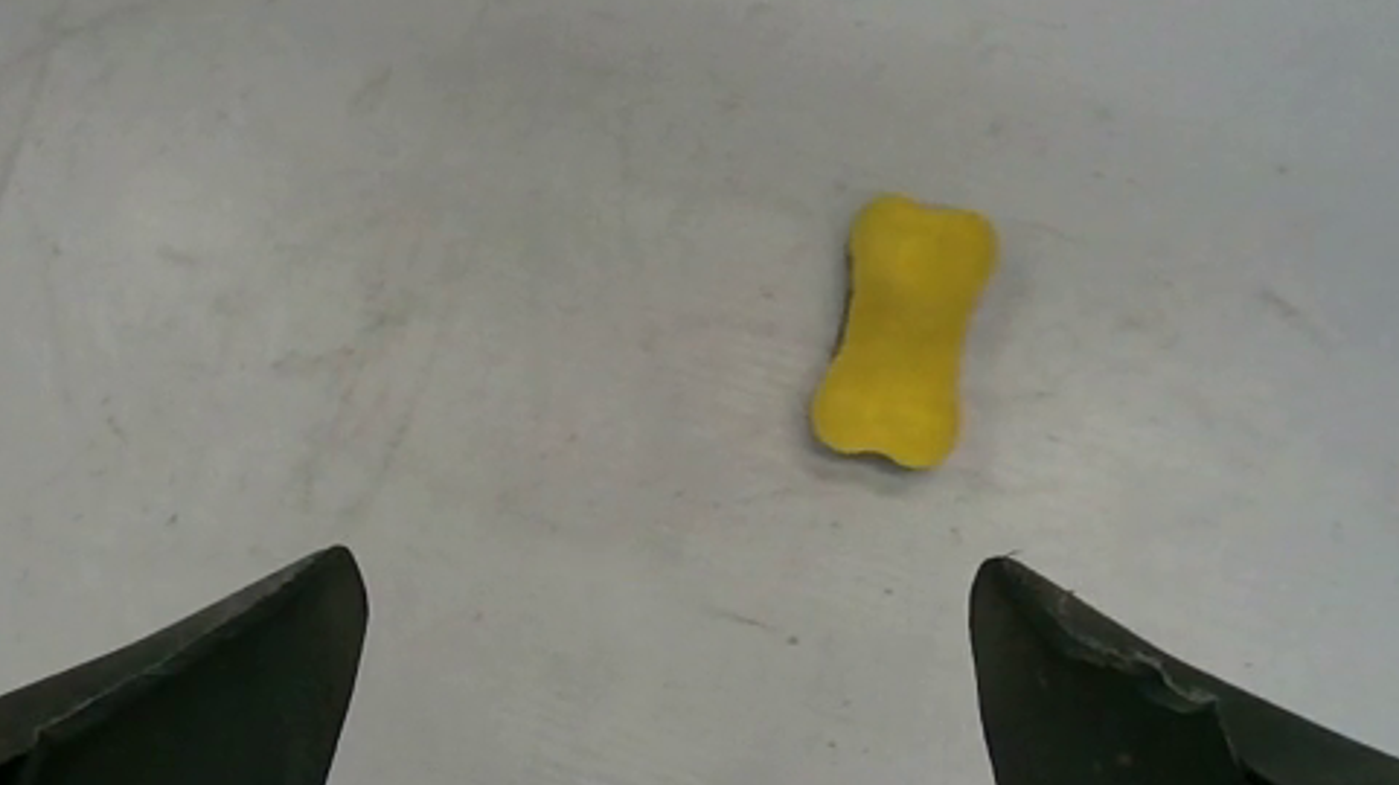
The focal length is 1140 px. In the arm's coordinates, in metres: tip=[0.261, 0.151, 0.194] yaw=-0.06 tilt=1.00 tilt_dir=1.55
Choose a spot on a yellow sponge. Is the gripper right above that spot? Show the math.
Yellow sponge: at (906, 327)
Spot straight below the gripper: (726, 584)
Offset right in the picture: about 0.049 m
Offset up in the picture: about 0.070 m
Picture right, in the arm's axes = (cos(yaw), sin(yaw)) = (cos(-0.06), sin(-0.06)) = (0.998, -0.060)
Picture up, in the arm's axes = (-sin(yaw), cos(yaw)) = (0.060, 0.998)
Move = offset right * picture right + offset up * picture up = 0.049 * (0.998, -0.060) + 0.070 * (0.060, 0.998) = (0.053, 0.067) m
New position = tip + move = (0.261, 0.151) + (0.053, 0.067) = (0.314, 0.218) m
Distance to move = sqrt(0.053^2 + 0.067^2) = 0.085 m
Lined up (within 0.02 m)? 0.085 >= 0.02, so no
